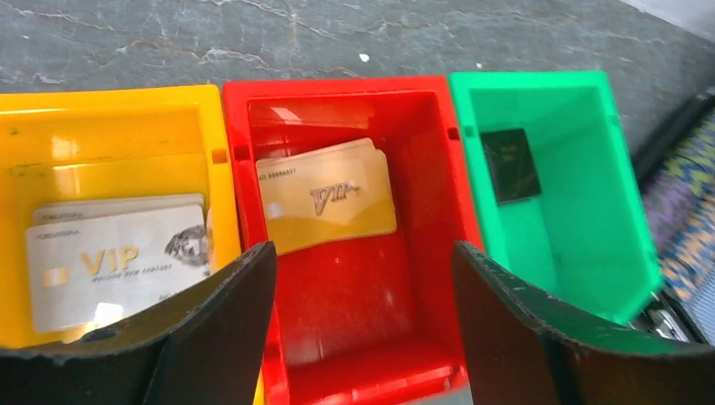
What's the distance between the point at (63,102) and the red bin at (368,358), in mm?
206 millimetres.

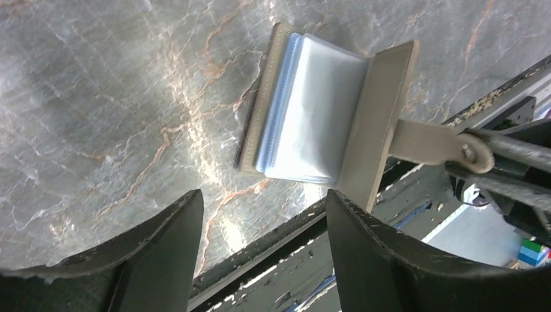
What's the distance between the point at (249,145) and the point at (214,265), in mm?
95 millimetres.

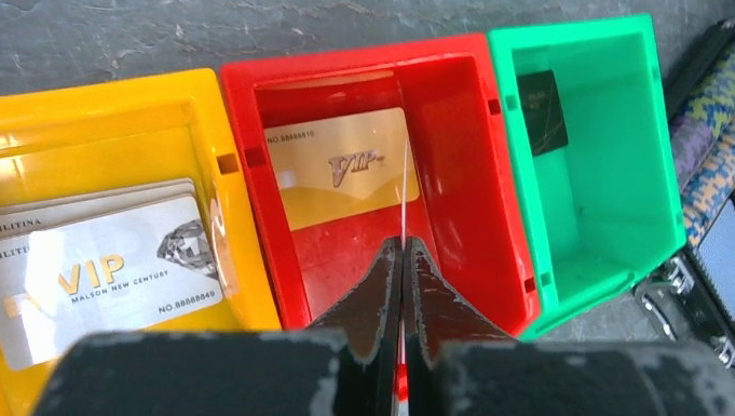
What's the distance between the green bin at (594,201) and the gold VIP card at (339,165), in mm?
184 millimetres.

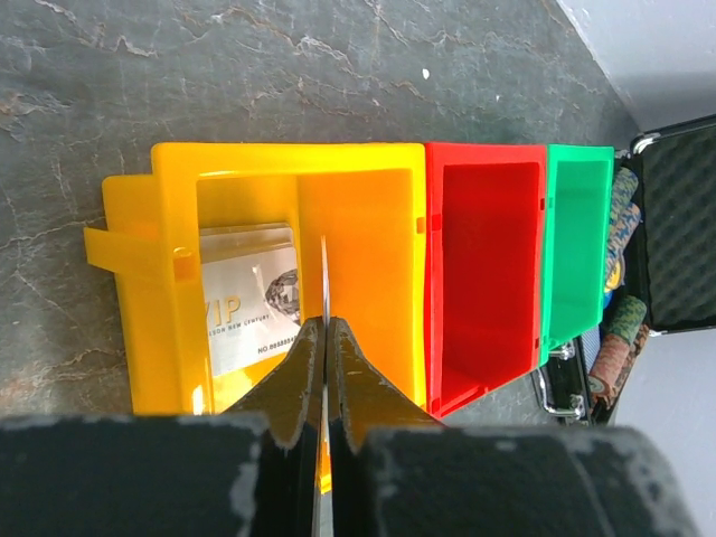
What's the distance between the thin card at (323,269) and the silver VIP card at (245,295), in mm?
40 millimetres.

